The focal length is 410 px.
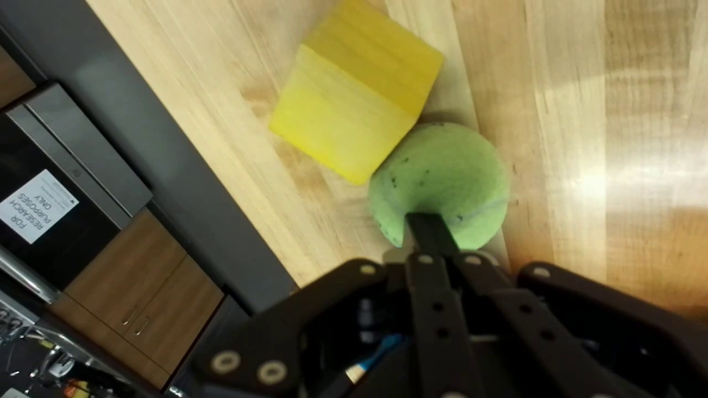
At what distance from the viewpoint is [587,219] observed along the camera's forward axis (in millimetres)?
218

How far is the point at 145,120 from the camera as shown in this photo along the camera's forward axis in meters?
1.851

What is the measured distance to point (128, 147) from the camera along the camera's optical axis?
205.8 cm

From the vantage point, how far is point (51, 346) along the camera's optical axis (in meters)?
2.178

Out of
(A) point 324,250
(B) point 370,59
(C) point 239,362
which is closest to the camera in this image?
(C) point 239,362

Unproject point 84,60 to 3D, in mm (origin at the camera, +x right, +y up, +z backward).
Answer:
(-1149, 590, -1726)

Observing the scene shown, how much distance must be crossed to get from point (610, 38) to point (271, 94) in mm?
168

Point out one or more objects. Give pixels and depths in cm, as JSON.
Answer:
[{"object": "table", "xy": [569, 126], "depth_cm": 18.6}, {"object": "ball", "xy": [450, 171], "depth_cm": 16.4}, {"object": "block", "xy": [360, 96], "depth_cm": 15.0}]

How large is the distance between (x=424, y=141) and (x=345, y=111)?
1.46 inches

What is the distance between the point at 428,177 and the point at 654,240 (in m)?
0.138

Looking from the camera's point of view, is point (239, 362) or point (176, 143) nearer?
point (239, 362)

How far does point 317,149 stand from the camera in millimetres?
174

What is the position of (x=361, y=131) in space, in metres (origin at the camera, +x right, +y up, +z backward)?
(0.003, 0.027, -0.160)

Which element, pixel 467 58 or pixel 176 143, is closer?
pixel 467 58

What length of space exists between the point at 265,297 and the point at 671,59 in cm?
275.0

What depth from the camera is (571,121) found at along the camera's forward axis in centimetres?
18.4

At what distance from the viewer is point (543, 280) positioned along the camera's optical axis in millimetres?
114

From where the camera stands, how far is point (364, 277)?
11.3cm
